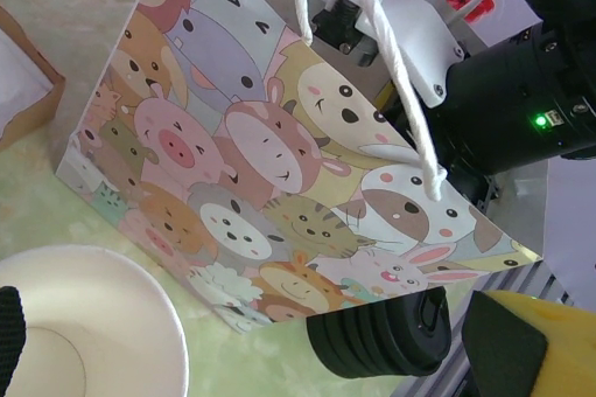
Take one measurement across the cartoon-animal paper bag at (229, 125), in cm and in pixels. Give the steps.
Physical size: about 19.8 cm
Opposite edges: (123, 31), (415, 291)
Apparent size = sqrt((415 - 123)^2 + (291 - 31)^2) = 391 px
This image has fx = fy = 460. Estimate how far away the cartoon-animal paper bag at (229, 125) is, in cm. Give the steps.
Depth = focal length * physical size / apparent size = 460 * 19.8 / 391 = 23.3 cm
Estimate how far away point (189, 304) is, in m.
0.39
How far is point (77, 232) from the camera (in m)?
0.37
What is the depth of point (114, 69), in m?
0.25
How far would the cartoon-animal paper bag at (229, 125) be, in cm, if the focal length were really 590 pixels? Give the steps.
Depth = focal length * physical size / apparent size = 590 * 19.8 / 391 = 29.9 cm
